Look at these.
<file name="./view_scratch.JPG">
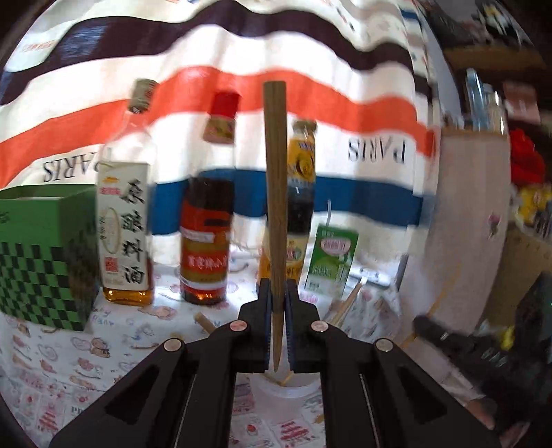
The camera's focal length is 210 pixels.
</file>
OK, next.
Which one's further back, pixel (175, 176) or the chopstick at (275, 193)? pixel (175, 176)
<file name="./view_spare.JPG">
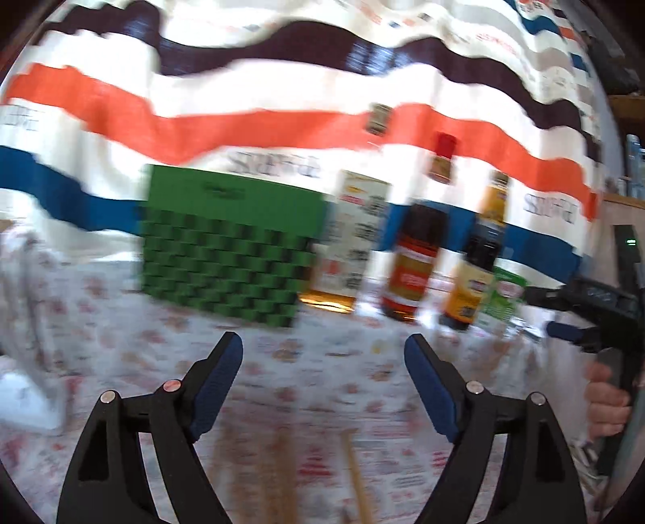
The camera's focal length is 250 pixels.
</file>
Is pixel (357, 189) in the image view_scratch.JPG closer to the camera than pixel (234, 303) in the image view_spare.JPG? nope
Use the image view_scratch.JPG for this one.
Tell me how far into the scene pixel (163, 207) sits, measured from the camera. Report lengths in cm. 22.1 centimetres
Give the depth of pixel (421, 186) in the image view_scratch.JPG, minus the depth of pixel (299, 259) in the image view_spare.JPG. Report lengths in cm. 11.3 centimetres
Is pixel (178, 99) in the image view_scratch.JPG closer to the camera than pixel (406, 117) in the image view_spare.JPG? yep
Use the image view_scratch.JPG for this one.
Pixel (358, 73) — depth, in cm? 28.1 centimetres
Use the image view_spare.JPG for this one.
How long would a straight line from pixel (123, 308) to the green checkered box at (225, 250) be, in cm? 17.0 centimetres
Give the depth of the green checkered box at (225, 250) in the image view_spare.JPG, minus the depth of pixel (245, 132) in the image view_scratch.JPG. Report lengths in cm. -4.6 centimetres
